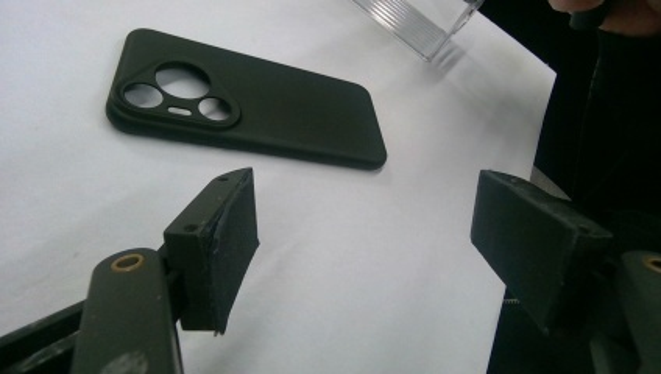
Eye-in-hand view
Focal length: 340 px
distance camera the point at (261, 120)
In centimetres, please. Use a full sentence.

The point at (261, 120) is at a depth of 20.3 centimetres.

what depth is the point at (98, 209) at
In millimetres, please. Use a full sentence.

The point at (98, 209) is at a depth of 147 millimetres.

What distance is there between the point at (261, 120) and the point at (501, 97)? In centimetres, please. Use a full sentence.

The Euclidean distance from the point at (261, 120) to the point at (501, 97) measures 30.0 centimetres.

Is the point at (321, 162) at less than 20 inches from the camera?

yes

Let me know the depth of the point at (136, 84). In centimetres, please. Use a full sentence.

The point at (136, 84) lies at roughly 18.1 centimetres from the camera.

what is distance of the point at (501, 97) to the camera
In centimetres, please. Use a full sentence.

The z-distance from the camera to the point at (501, 97) is 38.0 centimetres.

